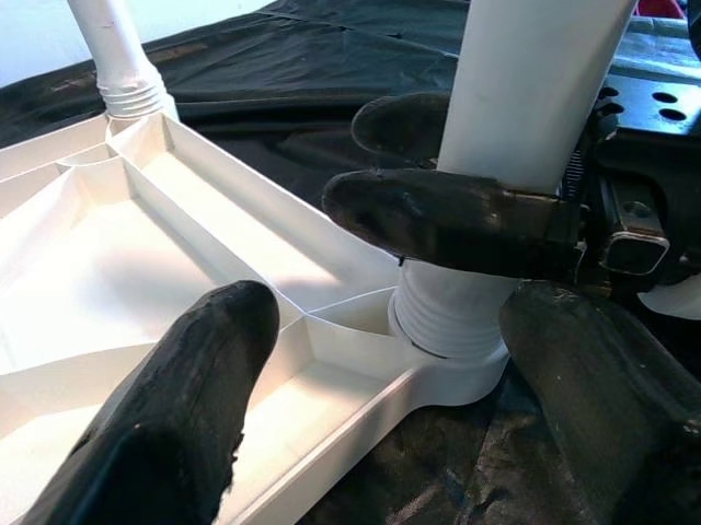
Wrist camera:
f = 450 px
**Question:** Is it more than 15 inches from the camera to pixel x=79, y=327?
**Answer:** no

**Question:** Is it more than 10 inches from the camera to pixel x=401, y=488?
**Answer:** no

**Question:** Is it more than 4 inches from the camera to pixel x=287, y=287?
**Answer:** yes

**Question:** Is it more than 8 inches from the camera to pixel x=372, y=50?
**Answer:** yes

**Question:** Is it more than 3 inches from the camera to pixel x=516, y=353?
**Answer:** yes

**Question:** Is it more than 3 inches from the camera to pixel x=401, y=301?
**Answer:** yes

